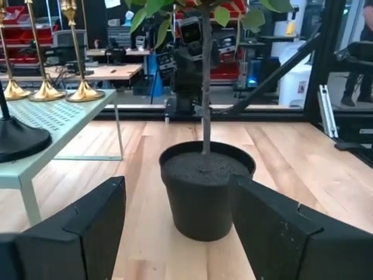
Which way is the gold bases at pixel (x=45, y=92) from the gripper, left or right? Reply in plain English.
Should be left.
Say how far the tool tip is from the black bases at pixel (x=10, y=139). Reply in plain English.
About 18.4 centimetres from the black bases at pixel (x=10, y=139).
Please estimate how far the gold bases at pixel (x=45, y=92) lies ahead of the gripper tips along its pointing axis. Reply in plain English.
33.7 centimetres in the pointing direction.
